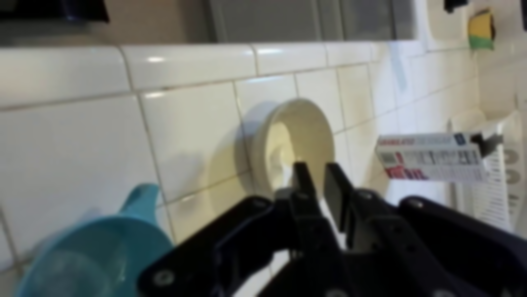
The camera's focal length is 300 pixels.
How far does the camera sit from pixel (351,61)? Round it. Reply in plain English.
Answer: The depth is 0.52 m.
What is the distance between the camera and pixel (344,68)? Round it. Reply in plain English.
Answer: It's about 0.51 m away.
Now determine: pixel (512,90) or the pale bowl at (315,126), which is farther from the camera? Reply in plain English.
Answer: Looks like pixel (512,90).
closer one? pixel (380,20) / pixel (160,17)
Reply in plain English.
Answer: Pixel (380,20) is closer.
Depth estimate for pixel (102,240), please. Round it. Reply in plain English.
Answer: That's 0.24 m.
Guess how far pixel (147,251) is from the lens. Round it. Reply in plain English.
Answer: I'd say 0.24 m.
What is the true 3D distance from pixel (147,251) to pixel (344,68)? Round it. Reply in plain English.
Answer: I get 0.41 m.
